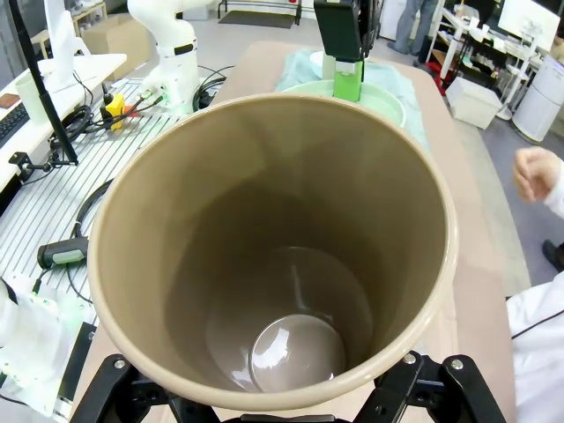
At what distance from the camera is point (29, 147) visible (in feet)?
2.263

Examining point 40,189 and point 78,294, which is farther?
point 40,189

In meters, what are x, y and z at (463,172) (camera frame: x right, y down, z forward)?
(0.379, -0.099, 0.602)

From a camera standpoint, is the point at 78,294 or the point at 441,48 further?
the point at 441,48

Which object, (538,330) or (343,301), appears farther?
(538,330)

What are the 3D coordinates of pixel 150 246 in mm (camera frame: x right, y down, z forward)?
(-46, 9, 102)

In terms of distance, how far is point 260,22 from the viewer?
3392 millimetres

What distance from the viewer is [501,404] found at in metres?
0.317

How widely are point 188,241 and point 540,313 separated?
1.762ft

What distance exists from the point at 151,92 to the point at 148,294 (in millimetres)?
919

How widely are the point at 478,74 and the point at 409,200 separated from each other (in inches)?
120.24

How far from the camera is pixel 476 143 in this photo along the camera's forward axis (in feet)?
7.192

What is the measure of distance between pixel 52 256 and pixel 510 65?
349.1 centimetres

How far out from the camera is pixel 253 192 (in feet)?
0.421

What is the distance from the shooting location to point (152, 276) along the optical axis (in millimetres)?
102

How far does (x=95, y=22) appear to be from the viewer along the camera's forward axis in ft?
7.759

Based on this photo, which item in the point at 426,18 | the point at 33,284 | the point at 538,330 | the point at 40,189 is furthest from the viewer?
the point at 426,18

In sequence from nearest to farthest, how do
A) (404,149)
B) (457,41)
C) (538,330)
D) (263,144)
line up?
(404,149) < (263,144) < (538,330) < (457,41)

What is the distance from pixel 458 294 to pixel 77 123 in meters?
1.033

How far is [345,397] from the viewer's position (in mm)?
324

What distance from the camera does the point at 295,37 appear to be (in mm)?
3121

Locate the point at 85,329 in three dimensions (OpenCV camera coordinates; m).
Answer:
(-0.362, 0.200, 0.476)

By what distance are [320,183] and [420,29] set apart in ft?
12.007
